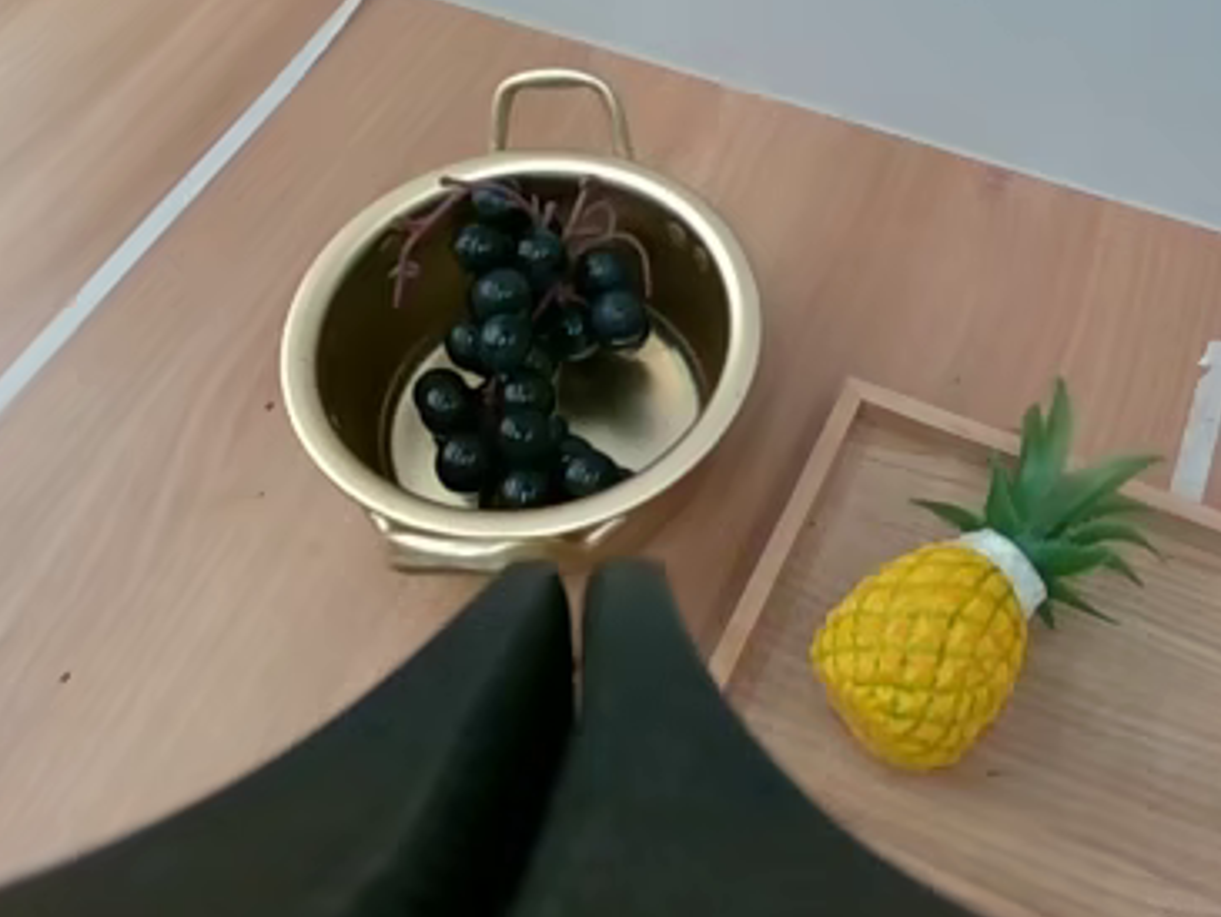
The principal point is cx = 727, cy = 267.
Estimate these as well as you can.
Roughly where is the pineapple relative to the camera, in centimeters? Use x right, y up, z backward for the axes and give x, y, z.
(5.5, -11.4, -38.0)
